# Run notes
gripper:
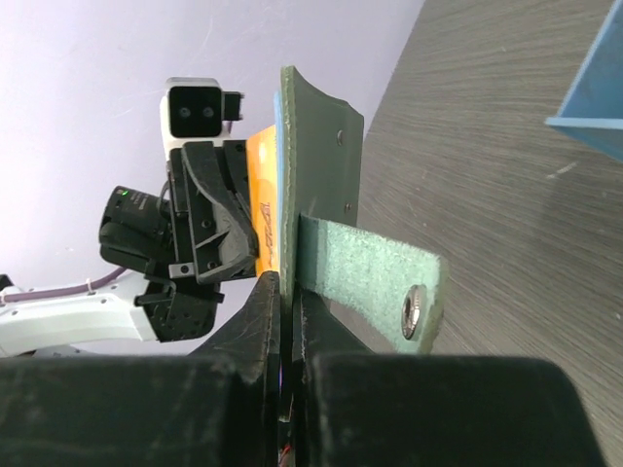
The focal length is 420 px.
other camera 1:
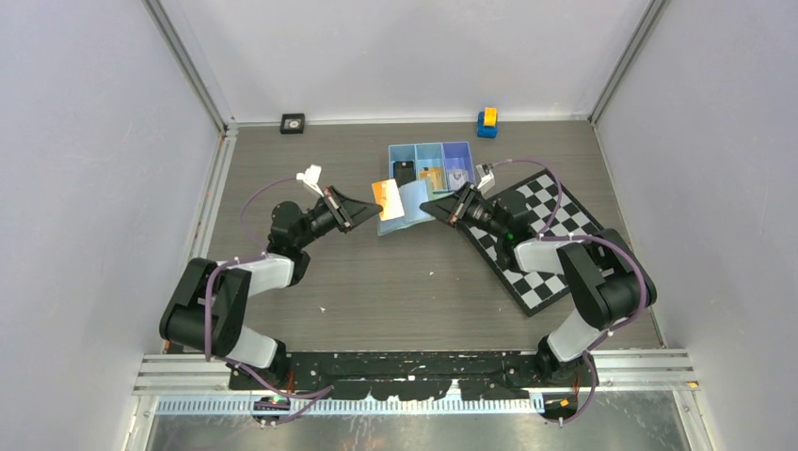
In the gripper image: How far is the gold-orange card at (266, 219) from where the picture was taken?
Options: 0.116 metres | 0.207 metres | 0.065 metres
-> 0.207 metres
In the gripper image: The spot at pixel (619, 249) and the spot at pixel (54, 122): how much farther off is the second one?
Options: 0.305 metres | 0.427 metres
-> 0.427 metres
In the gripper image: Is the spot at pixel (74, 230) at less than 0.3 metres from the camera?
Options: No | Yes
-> No
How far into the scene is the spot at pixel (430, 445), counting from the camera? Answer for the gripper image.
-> 0.030 metres
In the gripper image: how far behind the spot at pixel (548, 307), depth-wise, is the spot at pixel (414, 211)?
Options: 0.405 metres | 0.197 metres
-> 0.197 metres
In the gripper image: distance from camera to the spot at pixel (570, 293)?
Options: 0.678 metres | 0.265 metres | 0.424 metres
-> 0.265 metres
